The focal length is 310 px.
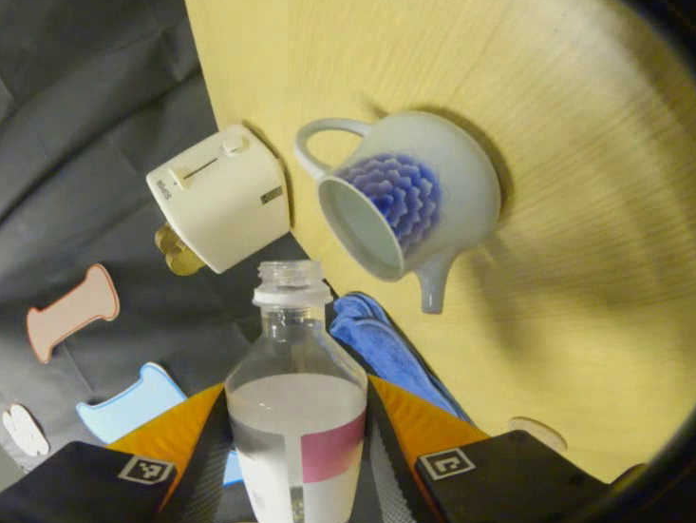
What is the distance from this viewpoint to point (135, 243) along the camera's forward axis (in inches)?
20.06

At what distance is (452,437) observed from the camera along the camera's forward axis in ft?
0.272

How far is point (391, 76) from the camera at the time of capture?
0.402 feet

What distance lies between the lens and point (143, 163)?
1.735 feet

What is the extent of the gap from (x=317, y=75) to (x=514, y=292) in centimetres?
19.6

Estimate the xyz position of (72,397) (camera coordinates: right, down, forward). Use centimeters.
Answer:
(-57.3, 35.7, 38.8)

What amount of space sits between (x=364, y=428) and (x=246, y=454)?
0.050 meters

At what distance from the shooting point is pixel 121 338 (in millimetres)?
454

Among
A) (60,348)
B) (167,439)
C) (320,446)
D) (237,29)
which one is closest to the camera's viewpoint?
(167,439)

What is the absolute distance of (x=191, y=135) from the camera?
555 millimetres

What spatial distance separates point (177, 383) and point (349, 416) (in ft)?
1.655

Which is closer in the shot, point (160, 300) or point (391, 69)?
point (391, 69)

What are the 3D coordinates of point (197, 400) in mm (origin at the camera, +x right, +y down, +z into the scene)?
(-59, 67, 102)

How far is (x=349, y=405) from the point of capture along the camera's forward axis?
102mm

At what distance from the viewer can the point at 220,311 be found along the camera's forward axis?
509mm

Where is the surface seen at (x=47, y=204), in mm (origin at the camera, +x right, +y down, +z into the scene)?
(-699, -150, 440)

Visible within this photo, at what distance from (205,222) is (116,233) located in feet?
1.250

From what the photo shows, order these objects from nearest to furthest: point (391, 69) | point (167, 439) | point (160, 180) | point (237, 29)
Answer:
point (167, 439)
point (391, 69)
point (237, 29)
point (160, 180)

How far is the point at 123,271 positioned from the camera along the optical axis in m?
0.492

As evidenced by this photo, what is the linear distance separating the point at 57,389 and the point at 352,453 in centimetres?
73.8

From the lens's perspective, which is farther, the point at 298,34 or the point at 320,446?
the point at 298,34

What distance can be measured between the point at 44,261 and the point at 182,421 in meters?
0.765
